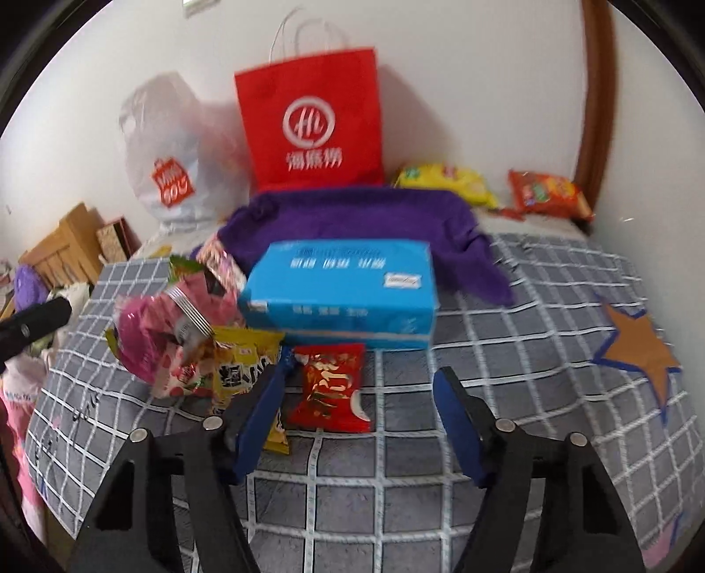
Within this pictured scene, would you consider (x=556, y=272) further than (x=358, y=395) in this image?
Yes

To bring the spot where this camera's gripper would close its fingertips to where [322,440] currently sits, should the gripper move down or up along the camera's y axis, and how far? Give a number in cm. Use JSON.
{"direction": "down", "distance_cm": 5.9}

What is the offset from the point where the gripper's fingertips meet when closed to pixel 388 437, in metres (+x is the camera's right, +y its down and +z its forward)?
(0.020, 0.056, 0.038)

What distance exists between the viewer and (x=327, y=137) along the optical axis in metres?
0.373

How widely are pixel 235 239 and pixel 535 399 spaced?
39.5 cm

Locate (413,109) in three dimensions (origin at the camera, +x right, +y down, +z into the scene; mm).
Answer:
(106, -360, 413)

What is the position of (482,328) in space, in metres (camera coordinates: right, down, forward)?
(0.115, 0.026, 0.231)

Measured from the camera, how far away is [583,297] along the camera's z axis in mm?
243

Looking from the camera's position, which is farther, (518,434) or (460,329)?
(460,329)

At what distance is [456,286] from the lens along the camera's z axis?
26.9 centimetres

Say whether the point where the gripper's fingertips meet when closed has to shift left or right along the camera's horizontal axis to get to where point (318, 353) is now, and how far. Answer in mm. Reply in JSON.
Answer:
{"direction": "left", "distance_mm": 31}

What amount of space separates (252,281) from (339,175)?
0.282 meters

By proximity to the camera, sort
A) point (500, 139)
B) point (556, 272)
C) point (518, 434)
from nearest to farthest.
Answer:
point (518, 434) → point (556, 272) → point (500, 139)

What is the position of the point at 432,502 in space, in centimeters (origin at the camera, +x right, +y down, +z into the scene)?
(4.6, 12.4, 12.8)

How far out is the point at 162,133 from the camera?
30.2 centimetres

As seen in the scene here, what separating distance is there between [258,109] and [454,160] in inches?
15.00

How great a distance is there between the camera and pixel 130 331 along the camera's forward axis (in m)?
0.186

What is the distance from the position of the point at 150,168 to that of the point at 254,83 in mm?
249

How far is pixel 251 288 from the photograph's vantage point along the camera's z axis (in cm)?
21.1

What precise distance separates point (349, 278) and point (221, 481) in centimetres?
16.9

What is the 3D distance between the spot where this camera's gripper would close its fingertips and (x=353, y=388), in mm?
58

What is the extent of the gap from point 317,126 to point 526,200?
39.1 centimetres

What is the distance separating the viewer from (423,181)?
0.420 metres

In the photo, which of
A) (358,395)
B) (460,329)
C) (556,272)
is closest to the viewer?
(358,395)

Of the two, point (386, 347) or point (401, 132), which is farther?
point (401, 132)

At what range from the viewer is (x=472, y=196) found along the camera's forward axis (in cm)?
41.2

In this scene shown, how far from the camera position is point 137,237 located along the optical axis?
650 mm
